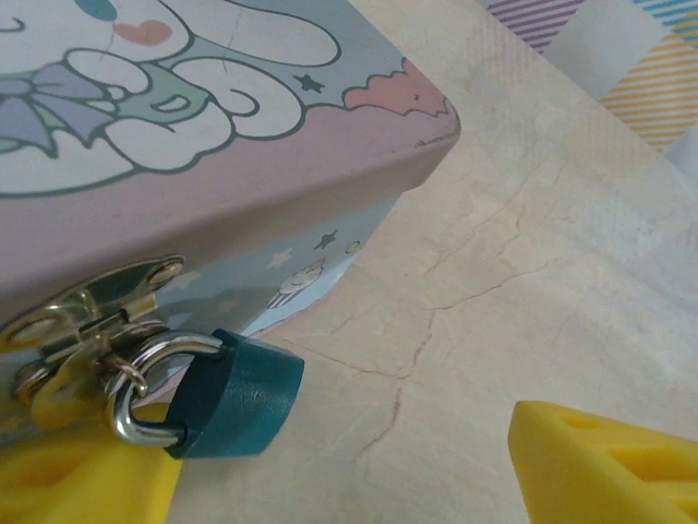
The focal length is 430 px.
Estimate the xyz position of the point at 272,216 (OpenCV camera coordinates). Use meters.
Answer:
(-0.011, -0.007, 0.068)

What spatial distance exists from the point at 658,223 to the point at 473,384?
0.26 meters

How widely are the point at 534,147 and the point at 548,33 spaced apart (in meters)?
0.29

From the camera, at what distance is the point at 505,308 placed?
7.28 inches

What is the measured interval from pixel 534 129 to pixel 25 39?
33.2cm

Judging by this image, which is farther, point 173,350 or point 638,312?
point 638,312

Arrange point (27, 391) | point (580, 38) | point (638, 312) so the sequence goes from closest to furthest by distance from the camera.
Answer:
1. point (27, 391)
2. point (638, 312)
3. point (580, 38)

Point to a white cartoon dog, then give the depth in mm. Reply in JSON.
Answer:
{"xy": [164, 87], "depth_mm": 66}

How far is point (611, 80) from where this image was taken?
0.48 metres

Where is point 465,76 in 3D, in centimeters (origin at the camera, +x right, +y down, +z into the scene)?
(9.3, -14.2, 32.5)

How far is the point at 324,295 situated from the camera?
14.5 cm

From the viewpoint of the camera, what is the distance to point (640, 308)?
234 mm

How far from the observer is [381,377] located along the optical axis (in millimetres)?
139

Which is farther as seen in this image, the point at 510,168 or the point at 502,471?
the point at 510,168

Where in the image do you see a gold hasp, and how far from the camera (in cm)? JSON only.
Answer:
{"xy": [104, 300], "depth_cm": 5.6}

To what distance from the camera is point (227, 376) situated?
0.08 m

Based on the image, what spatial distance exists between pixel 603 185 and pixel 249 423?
0.33 metres

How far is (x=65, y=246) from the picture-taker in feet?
0.15

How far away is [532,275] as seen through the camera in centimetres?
20.8
